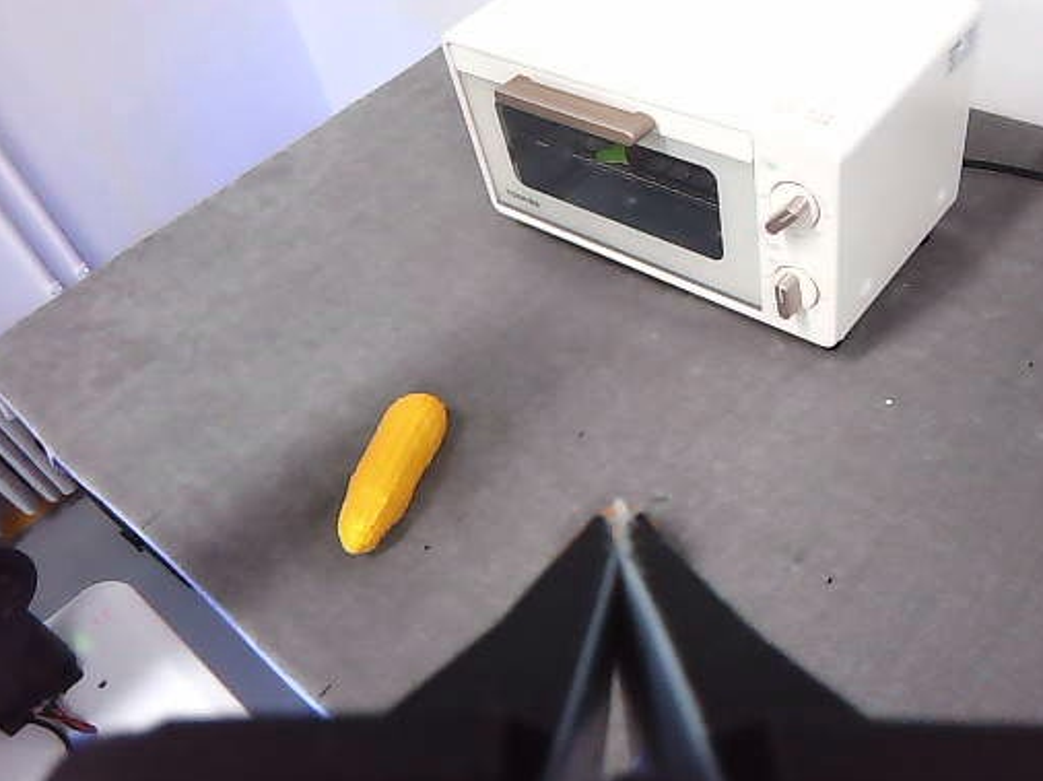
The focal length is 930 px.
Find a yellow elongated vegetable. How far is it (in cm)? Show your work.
Pixel: (411, 431)
Endpoints: (347, 551), (429, 396)
Apparent size = √((429 − 347)² + (551 − 396)²) = 175 px
Physical size ≈ 12.7 cm
Distance = focal length × physical size / apparent size = 930 × 12.7 / 175 = 67.5 cm
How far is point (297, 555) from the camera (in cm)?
66.8
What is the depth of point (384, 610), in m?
0.628
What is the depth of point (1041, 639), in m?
0.553
